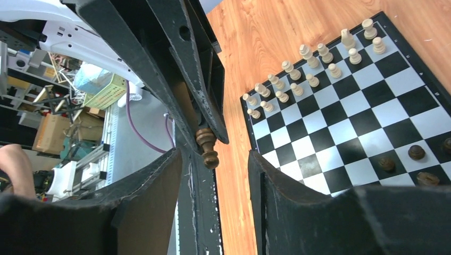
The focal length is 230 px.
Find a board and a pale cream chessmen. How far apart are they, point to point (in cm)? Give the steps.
Board: at (373, 111), depth ≈ 31.7 cm
Pale cream chessmen: at (370, 33), depth ≈ 34.3 cm
Offset in the image plane ≈ 12.2 cm
Depth offset = 34.3 - 31.7 = 2.6 cm
Distance = √(offset in the image plane² + depth offset²) = √(12.2² + 2.6²) = 12.5 cm
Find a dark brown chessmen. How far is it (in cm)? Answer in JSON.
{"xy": [417, 153], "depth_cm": 26.3}
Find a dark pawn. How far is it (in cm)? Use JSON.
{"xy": [385, 162], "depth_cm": 28.3}
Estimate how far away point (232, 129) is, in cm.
50.3
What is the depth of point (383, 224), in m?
0.03
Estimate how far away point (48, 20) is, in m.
0.40
